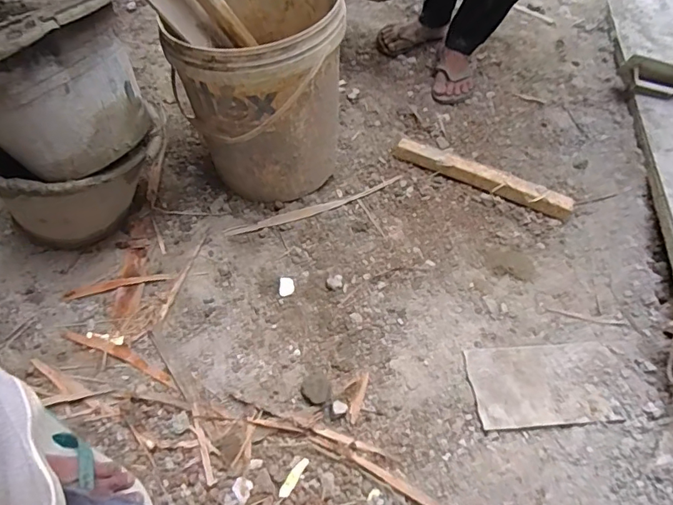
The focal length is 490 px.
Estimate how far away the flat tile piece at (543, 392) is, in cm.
83.5
